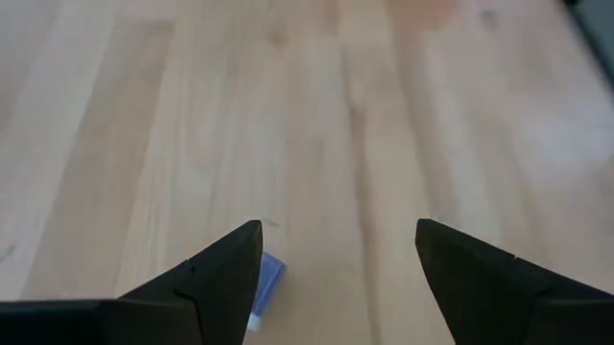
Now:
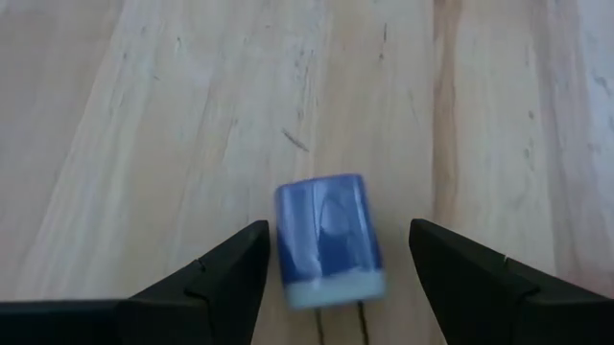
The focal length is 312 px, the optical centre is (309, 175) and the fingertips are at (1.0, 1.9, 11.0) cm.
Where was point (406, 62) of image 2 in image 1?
[337, 160]
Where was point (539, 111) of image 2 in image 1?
[423, 195]
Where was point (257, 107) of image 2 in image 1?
[245, 204]
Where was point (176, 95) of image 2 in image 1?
[190, 203]
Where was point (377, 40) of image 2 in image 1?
[317, 147]
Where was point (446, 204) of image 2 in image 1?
[371, 256]
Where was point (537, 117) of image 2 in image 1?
[422, 198]
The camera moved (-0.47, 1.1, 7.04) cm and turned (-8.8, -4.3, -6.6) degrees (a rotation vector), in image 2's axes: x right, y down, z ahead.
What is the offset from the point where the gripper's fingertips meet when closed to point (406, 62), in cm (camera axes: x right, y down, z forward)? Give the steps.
Same point in image 1: (337, 160)
Lens distortion: small
Corrected for the turn = (337, 160) rotated by (8.8, 4.3, 6.6) degrees = (366, 116)
Parallax in y = 116 - 62 = 54 px
Pixels from centre = 116 - 175 = -59 px
Depth = (focal length * move down - pixels from centre * move ahead) / parallax = (312 * 1.1 - (-59) * 7.04) / 54 = (343.2 - (-415.36)) / 54 = 758.56 / 54 = 14.0 cm
Right of the camera = (x - centre x) * depth / focal length = (406 - 309) * 14.0 / 312 = 4.4 cm
Down from the camera = (y - centre y) * depth / focal length = (62 - 175) * 14.0 / 312 = -5.1 cm
Offset = (right, down, depth) - fingertips = (4.4, -5.1, 14.0) - (1.0, 1.9, 11.0) = (3.4, -7.0, 3.0) cm
Would the fingertips close on that exact spot? no
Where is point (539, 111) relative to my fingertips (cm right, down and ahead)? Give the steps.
Same point in image 1: (423, 195)
Lens distortion: small
Corrected for the turn = (423, 195) rotated by (8.8, 4.3, 6.6) degrees = (450, 162)
Parallax in x = 450 - 539 = -89 px
Pixels from centre = 450 - 309 = 141 px
Depth = (focal length * move right - pixels from centre * move ahead) / parallax = (312 * (-0.47) - 141 * 7.04) / (-89) = (-146.64 - 992.64) / (-89) = -1139.28 / (-89) = 12.8 cm
Right of the camera ≈ 9.6 cm
Down from the camera ≈ -2.7 cm
Offset = (right, down, depth) - fingertips = (9.6, -2.7, 12.8) - (1.0, 1.9, 11.0) = (8.6, -4.6, 1.8) cm
Would the fingertips close on that exact spot? no
